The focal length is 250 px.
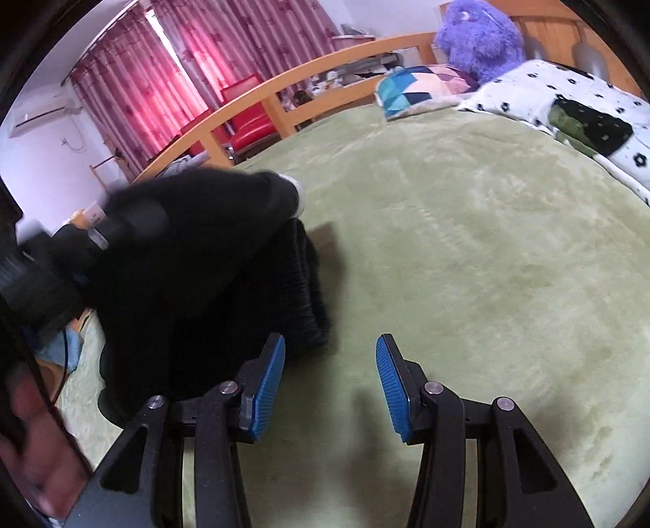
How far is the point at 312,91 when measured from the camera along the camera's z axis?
1.314 meters

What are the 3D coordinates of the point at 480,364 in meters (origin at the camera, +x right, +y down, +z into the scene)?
(0.109, 0.064, 0.151)

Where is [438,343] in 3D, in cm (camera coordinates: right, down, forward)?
(8.4, 5.2, 17.8)

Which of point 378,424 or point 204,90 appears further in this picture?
point 204,90

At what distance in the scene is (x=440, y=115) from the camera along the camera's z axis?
50.9cm

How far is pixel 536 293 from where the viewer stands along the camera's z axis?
15.9cm

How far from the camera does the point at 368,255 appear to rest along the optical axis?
0.276m

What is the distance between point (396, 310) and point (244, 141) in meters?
1.665

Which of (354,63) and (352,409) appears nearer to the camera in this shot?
(352,409)

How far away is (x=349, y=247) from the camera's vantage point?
29.9 centimetres

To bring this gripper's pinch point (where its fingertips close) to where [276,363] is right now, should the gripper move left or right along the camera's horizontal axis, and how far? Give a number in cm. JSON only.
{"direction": "left", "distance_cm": 2.4}

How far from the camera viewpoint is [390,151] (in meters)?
0.449

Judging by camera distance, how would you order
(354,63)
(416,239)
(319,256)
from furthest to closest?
1. (354,63)
2. (319,256)
3. (416,239)

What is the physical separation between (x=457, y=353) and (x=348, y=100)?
948 mm

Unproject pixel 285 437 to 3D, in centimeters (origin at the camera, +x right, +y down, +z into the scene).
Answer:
(-3.7, 13.2, 17.4)

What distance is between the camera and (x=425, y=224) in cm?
27.2

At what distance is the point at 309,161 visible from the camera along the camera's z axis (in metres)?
0.582

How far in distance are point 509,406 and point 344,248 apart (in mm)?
258

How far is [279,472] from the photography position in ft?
0.499

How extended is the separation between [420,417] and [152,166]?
1147mm

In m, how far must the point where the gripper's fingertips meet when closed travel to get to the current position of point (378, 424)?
0.082

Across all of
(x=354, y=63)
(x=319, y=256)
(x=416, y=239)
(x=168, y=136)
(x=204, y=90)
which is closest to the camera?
(x=416, y=239)

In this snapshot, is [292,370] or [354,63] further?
[354,63]

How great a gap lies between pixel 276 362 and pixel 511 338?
169mm

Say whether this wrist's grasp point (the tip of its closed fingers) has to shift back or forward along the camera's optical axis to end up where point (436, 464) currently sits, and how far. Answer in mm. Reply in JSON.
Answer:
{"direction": "back", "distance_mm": 85}

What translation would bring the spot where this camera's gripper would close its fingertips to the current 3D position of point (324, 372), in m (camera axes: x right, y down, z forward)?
(-0.006, 0.045, 0.074)

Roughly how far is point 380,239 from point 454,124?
0.408 metres
